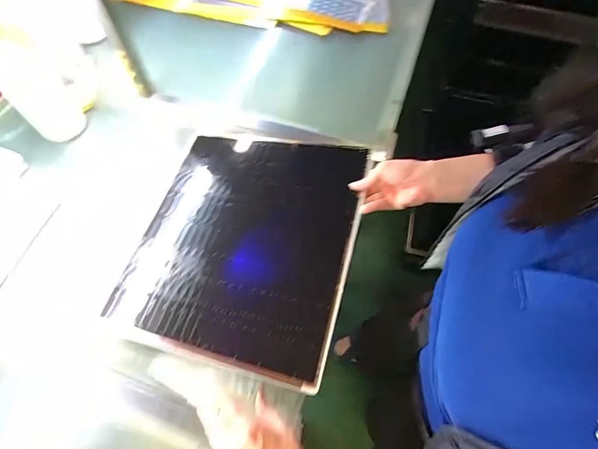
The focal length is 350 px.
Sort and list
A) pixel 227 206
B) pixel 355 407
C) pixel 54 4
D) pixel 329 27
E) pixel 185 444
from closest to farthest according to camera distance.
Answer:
pixel 185 444 < pixel 227 206 < pixel 54 4 < pixel 329 27 < pixel 355 407

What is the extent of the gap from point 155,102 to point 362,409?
3.624 feet

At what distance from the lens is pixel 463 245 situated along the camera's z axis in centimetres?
28.3

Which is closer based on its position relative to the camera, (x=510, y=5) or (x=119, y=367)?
(x=119, y=367)

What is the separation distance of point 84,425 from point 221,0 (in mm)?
960

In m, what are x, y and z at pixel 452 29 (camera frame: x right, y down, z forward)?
(0.547, -0.696, 1.238)

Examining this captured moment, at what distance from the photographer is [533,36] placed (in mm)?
1364

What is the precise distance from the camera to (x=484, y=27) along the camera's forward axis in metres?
1.270

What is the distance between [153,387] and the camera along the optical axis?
469mm

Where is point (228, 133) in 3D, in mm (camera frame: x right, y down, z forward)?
(-139, -179, 683)

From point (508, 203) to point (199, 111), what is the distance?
66.2 centimetres

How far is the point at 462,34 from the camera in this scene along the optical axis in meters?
1.262

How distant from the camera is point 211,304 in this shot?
1.603 ft

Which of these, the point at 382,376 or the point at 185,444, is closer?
the point at 185,444

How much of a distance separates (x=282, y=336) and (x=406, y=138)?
53.83 inches

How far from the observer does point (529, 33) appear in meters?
1.350

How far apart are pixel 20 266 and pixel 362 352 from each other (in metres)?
1.020

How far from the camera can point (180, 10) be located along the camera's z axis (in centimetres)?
93.8

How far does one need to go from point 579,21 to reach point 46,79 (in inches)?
71.26

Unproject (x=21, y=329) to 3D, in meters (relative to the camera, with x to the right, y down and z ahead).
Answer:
(-0.420, 0.158, 0.525)

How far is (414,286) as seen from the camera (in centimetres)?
125.3

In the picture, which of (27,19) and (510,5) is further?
(510,5)

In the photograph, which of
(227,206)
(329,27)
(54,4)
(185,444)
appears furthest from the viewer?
(329,27)
